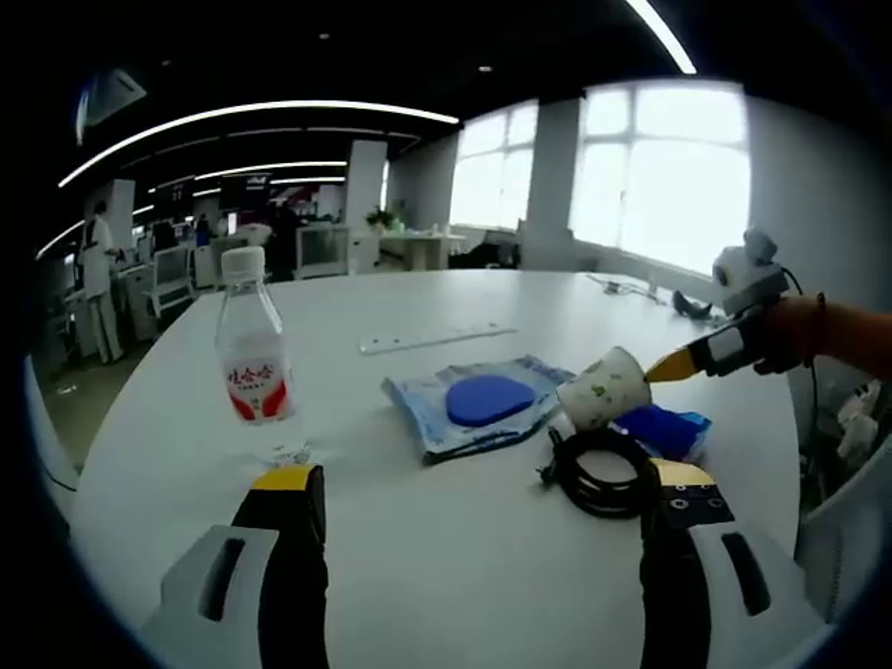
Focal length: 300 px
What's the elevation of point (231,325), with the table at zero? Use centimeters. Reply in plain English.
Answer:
It's 13.4cm up.
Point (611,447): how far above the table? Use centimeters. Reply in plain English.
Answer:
It's 0.0cm up.
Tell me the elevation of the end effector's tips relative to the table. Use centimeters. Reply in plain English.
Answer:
The drop is 9.9cm.
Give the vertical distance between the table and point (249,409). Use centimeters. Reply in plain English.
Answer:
Its height is 7.6cm.
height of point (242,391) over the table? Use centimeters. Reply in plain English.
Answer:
It's 9.0cm up.
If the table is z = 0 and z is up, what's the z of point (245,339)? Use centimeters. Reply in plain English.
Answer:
It's 12.4cm up.
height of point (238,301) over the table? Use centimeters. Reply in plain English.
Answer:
Its height is 14.7cm.
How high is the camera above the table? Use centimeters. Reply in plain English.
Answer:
The camera is at 19.4cm.
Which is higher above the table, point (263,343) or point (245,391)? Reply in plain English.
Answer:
It's point (263,343).
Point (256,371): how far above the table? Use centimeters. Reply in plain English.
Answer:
It's 10.3cm up.
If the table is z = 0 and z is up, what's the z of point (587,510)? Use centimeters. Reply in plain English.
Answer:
It's 0.0cm up.
